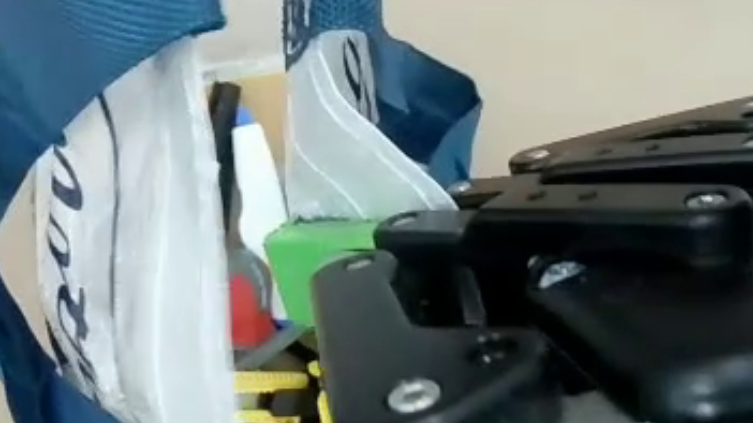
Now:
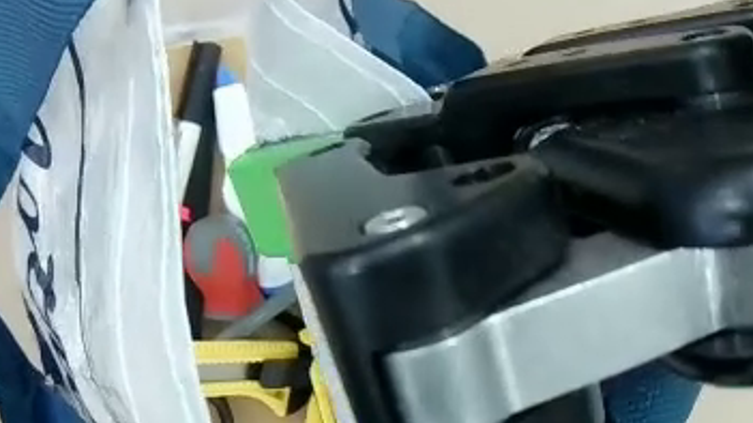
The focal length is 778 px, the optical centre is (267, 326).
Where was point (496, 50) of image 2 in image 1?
[509, 86]
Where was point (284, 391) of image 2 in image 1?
[294, 420]
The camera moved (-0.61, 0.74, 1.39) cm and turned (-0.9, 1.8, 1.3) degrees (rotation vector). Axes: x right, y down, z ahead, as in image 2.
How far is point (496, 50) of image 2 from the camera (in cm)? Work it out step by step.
Same point in image 1: (509, 86)
Lens distortion: too large to triangulate
Depth by eye ~ 39.4 cm
